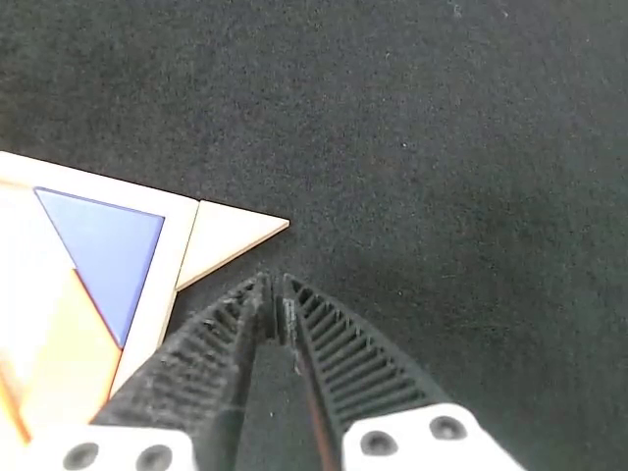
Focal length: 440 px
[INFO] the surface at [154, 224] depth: 16.7 centimetres
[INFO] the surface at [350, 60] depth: 20.8 centimetres
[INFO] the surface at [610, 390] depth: 18.5 centimetres
